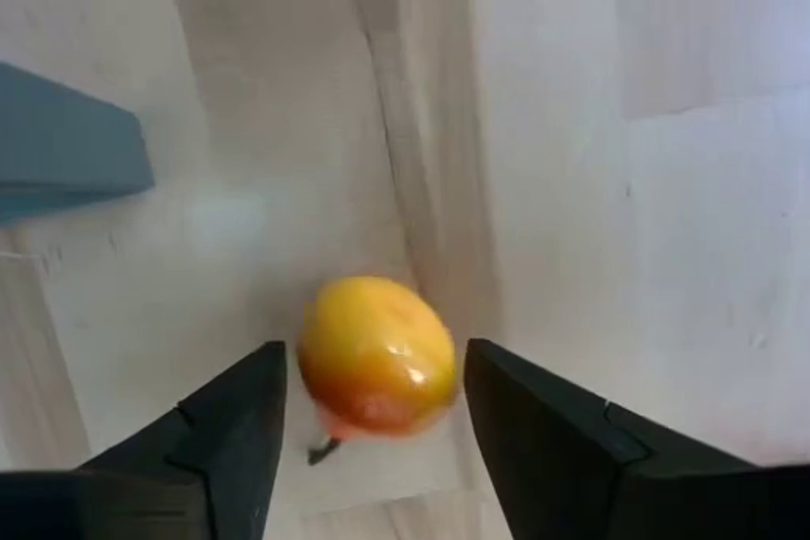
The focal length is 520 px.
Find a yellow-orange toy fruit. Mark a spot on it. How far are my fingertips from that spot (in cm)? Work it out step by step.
Where the fingertips would meet: at (388, 367), depth ≈ 10.9 cm
Yellow-orange toy fruit: at (378, 355), depth ≈ 9.2 cm
Forward = object depth - fingertip depth = 9.2 - 10.9 = -1.7 cm
Right of the fingertips ≈ -0.3 cm
Down from the fingertips ≈ -0.5 cm
Total distance = √(forward² + right² + down²) = √((-1.7)² + (-0.3)² + (-0.5)²) = 1.8 cm
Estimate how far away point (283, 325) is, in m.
0.12
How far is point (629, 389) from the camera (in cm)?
12.0
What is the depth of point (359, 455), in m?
0.12
